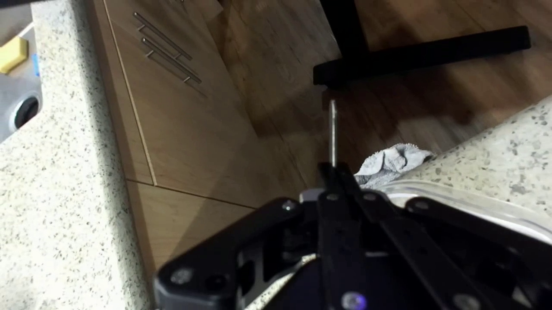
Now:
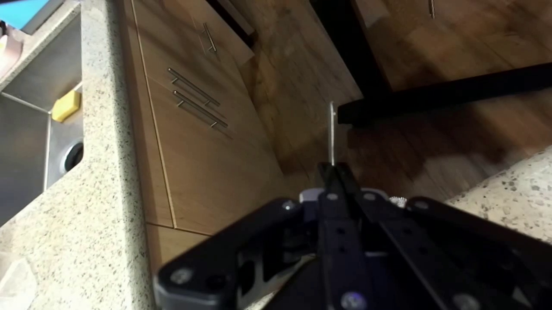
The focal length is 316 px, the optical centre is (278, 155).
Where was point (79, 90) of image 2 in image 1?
[26, 37]
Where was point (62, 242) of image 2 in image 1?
[26, 201]
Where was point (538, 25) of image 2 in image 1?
out of view
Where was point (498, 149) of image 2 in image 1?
[467, 112]
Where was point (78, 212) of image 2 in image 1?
[43, 168]
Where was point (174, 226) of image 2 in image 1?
[154, 183]
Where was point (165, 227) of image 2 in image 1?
[145, 183]
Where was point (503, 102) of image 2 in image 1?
[474, 65]
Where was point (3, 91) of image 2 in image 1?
out of view
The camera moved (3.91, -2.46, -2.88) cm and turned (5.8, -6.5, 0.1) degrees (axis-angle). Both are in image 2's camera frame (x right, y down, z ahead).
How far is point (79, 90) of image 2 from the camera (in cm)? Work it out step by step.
Match in image 1: (26, 37)
Lens distortion: small
With the camera's turn undone = (26, 37) rotated by (-5.8, 6.5, -0.1) degrees = (86, 80)
Parallax in y = 80 - 90 = -10 px
Pixels from centre = 80 - 155 = -75 px
Depth = (focal length · move down - pixels from centre · move ahead) / parallax = (316 · (-2.46) - (-75) · (-2.88)) / (-10) = (-777.36 - 216) / (-10) = -993.36 / (-10) = 99.3 cm
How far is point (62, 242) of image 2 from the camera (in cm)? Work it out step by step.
Match in image 1: (26, 201)
Lens distortion: small
With the camera's turn undone = (26, 201) rotated by (-5.8, 6.5, -0.1) degrees = (76, 230)
Parallax in x = 76 - 62 = 14 px
Pixels from centre = 76 - 278 = -202 px
Depth = (focal length · move right - pixels from centre · move ahead) / parallax = (316 · 3.91 - (-202) · (-2.88)) / 14 = (1235.56 - 581.76) / 14 = 653.8 / 14 = 46.7 cm
